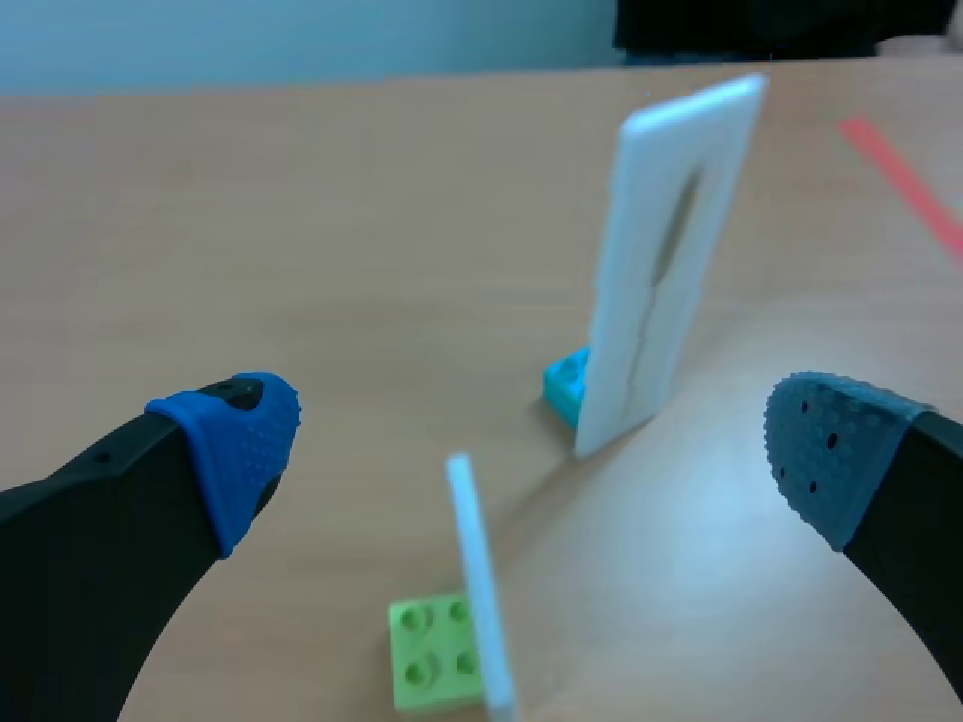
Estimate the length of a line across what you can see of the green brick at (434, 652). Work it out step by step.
Real size ≈ 2.9 cm
Edge pixels: (391, 659), (476, 647)
Apparent size = sqrt((476 - 391)^2 + (659 - 647)^2) = 86 px
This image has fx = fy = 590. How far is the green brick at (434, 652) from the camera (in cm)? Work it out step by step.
Depth = focal length * real size / apparent size = 590 * 2.9 / 86 = 19.9 cm
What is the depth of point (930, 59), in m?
0.48
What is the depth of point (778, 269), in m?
0.33
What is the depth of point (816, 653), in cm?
20.6
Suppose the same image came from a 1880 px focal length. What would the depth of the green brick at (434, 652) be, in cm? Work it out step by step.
Depth = focal length * real size / apparent size = 1880 * 2.9 / 86 = 63.4 cm
